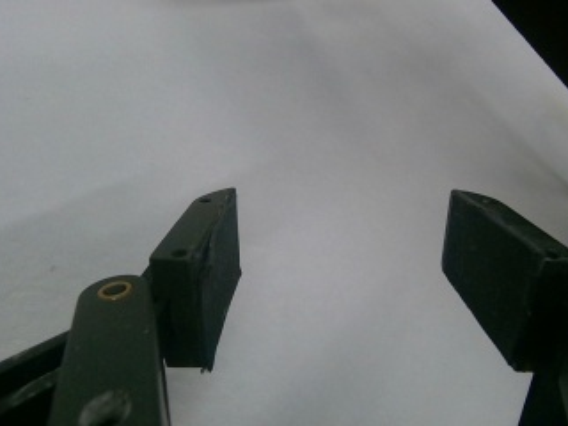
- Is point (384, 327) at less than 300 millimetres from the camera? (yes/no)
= Yes.
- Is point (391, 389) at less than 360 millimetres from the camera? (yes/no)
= Yes.
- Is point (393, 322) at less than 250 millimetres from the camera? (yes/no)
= Yes.
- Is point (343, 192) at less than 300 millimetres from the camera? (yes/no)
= Yes.
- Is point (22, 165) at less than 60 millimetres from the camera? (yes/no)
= No.
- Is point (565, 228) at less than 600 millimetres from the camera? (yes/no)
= Yes.
